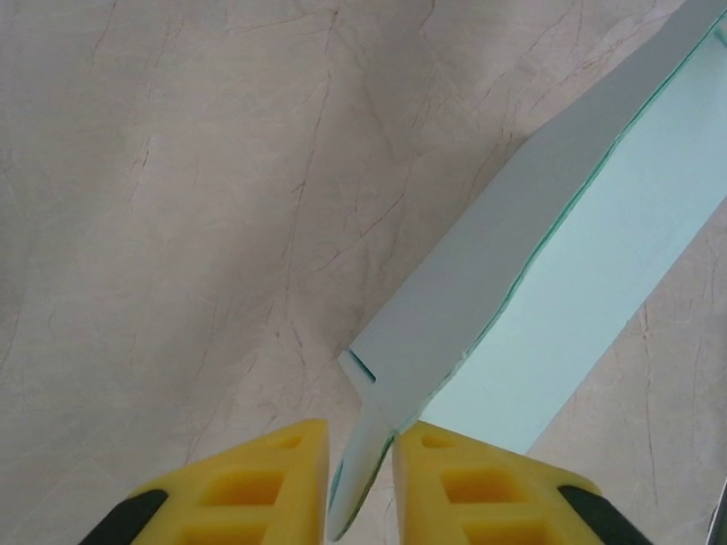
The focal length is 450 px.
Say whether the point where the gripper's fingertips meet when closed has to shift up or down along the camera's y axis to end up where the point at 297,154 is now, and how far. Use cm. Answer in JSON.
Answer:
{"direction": "up", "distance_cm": 9.6}

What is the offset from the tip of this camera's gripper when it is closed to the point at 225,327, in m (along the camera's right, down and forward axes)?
(-0.065, -0.009, 0.123)

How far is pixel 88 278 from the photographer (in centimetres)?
21.5

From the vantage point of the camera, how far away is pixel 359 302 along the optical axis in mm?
221

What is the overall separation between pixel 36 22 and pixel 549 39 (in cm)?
27.1

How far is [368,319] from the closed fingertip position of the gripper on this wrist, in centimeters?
12.8

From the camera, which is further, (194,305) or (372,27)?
(372,27)

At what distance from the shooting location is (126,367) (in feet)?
0.694

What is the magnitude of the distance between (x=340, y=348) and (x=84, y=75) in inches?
7.50

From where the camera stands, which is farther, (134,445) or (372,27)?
(372,27)

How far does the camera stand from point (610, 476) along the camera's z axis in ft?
0.713

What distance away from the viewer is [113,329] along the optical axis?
0.213 m

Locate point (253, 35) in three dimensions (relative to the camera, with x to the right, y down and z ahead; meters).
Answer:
(-0.054, -0.126, 0.233)

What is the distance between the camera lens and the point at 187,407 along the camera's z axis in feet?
0.693

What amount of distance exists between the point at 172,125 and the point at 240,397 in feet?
0.462

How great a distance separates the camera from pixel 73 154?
22.1cm

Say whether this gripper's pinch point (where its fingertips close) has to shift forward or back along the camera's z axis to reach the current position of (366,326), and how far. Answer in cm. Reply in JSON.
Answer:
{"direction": "forward", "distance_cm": 12.7}

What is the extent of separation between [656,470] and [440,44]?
0.803 ft

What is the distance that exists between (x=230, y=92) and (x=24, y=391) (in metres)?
0.176

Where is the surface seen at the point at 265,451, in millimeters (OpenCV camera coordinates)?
(-16, 30, 75)

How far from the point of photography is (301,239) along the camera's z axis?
223 millimetres

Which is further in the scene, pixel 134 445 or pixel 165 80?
pixel 165 80

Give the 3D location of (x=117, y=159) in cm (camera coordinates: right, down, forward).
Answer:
(-12.0, -5.8, 22.2)

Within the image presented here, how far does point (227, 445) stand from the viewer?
210 millimetres

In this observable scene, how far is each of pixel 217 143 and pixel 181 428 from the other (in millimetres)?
141
